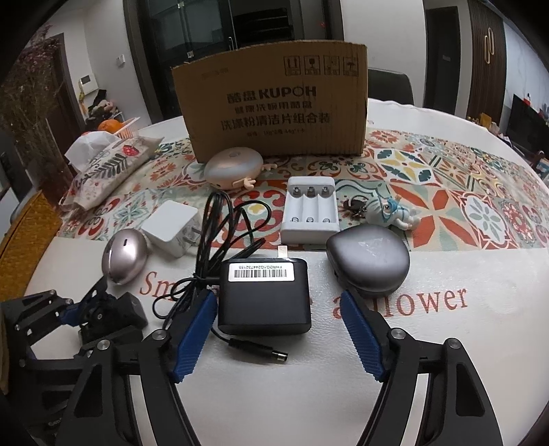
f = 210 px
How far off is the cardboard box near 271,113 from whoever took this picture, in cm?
Around 22.3 cm
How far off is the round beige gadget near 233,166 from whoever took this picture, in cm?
Around 21.2 cm
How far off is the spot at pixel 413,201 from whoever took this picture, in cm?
Around 18.8 cm
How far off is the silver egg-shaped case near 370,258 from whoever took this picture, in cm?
Around 12.2 cm
